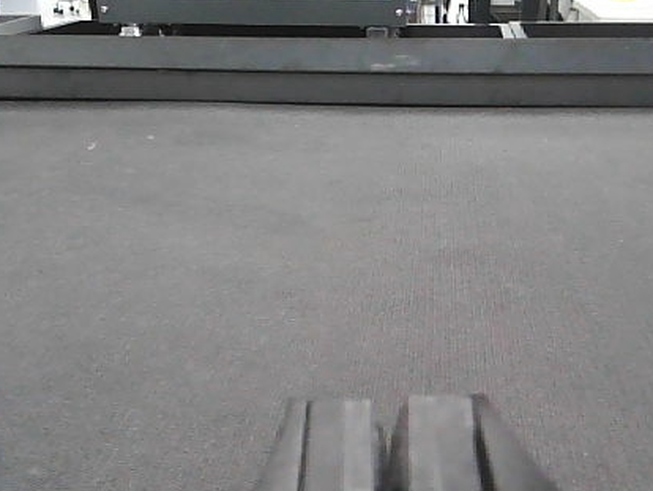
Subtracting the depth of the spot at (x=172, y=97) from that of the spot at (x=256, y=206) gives -35.6 cm.
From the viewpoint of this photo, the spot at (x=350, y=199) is 66.7 cm away.
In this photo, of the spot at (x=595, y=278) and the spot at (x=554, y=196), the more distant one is the spot at (x=554, y=196).
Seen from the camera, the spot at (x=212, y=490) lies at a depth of 33.0 cm.
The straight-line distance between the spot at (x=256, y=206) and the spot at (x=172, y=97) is 41.2 cm.
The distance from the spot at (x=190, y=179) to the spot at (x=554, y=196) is 33.1 cm.
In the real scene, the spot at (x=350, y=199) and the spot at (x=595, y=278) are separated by 23.2 cm, point to point.
